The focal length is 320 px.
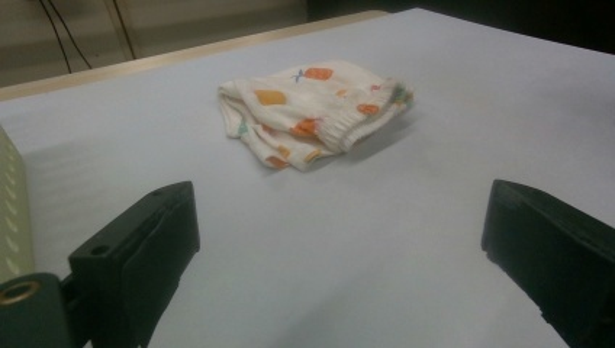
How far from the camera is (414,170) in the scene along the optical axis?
0.764 feet

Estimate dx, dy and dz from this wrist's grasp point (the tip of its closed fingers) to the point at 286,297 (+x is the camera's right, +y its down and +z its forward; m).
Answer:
(-0.020, 0.054, 0.043)

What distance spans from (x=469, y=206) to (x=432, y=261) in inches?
2.19

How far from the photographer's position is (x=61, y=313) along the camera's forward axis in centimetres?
5.1

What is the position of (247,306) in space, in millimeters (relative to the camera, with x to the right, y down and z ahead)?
(-30, 65, 153)

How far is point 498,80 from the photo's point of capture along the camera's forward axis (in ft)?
1.162

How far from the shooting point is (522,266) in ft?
0.257

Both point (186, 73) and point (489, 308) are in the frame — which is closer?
point (489, 308)

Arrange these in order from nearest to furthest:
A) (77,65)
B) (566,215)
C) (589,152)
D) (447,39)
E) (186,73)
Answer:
1. (566,215)
2. (589,152)
3. (186,73)
4. (447,39)
5. (77,65)

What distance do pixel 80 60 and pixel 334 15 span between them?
103.7 cm

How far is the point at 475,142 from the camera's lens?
0.855 ft

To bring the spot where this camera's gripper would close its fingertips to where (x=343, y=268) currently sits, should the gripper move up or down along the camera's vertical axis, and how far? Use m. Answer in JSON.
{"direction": "down", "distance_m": 0.044}

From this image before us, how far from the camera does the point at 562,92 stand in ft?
1.100

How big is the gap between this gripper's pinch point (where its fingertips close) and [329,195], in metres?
0.099

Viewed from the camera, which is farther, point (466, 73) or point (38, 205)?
point (466, 73)

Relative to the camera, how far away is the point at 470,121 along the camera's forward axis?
0.287 m

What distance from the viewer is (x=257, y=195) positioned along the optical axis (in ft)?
0.695

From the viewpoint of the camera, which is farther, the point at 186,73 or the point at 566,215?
the point at 186,73

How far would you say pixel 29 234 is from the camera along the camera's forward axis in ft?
0.598

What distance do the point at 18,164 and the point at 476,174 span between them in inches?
12.78

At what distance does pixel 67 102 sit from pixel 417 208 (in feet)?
1.098

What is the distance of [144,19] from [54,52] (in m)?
0.344

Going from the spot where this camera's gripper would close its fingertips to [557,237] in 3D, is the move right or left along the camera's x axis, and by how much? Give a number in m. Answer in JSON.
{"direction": "right", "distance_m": 0.045}

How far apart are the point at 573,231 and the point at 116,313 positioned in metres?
0.095

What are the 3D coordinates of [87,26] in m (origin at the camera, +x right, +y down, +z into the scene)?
(-0.793, -0.531, 1.124)

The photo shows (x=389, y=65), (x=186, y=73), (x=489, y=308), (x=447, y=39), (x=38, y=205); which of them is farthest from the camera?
(x=447, y=39)

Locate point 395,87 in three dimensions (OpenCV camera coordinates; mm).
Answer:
(68, -68, 247)
